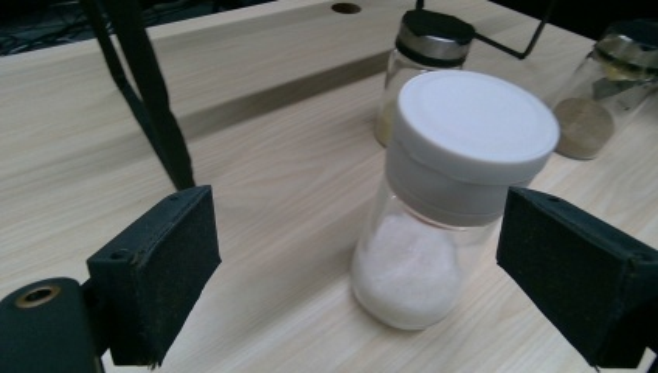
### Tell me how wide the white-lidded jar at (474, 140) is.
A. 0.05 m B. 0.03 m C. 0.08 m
A

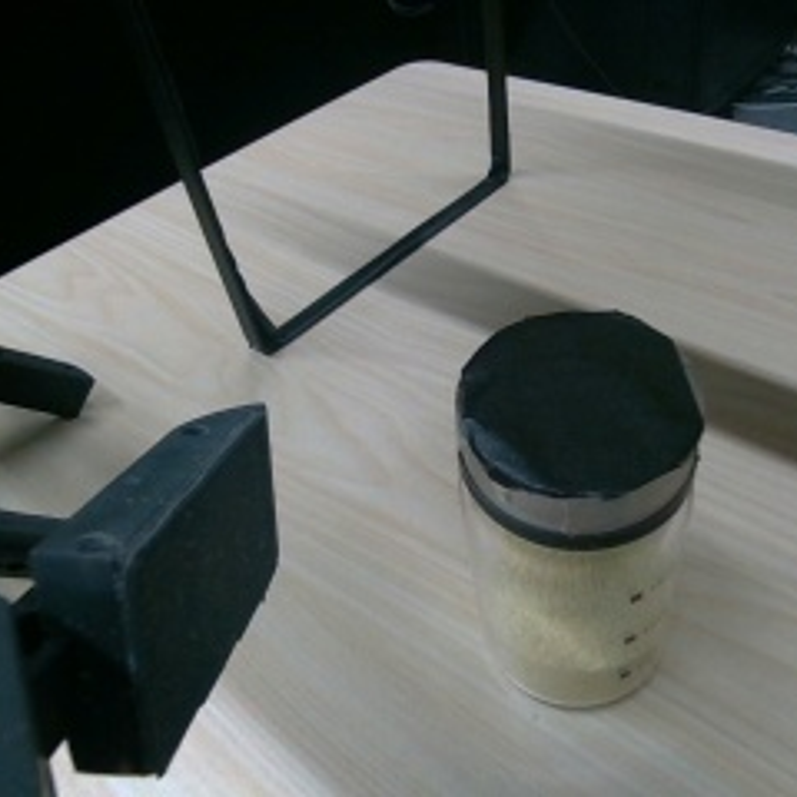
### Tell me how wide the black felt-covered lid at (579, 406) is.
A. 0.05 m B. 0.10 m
A

